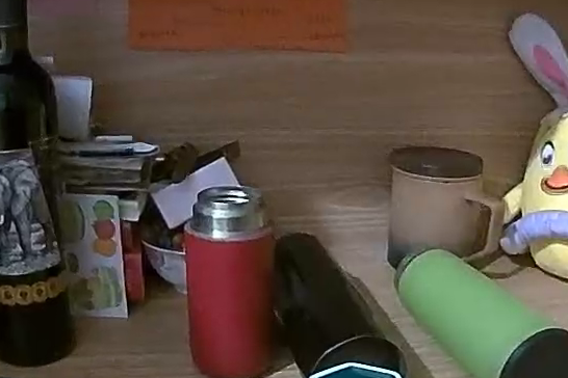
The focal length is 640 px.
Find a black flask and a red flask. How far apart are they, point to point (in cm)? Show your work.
Black flask: pixel (333, 312), depth ≈ 41.5 cm
Red flask: pixel (229, 296), depth ≈ 41.0 cm
Difference across the image ≈ 6.9 cm
Depth difference = 41.5 − 41.0 = 0.5 cm
Distance = √(difference across the image² + depth difference²) = √(6.9² + 0.5²) = 6.9 cm
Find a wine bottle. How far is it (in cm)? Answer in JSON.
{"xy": [16, 177], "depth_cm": 38.7}
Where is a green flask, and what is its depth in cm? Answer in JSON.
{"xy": [484, 332], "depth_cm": 40.1}
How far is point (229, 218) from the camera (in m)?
0.404
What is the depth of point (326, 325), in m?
0.397
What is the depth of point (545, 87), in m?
0.655
